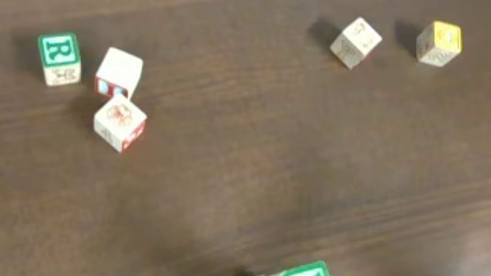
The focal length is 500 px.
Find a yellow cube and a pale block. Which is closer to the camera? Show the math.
Yellow cube: at (439, 41), depth: about 49.4 cm
Pale block: at (118, 122), depth: about 39.3 cm
Compare the depths: 39.3 < 49.4
Closer: pale block
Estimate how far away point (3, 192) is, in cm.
38.7
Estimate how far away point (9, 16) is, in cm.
43.6
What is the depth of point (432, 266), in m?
0.45
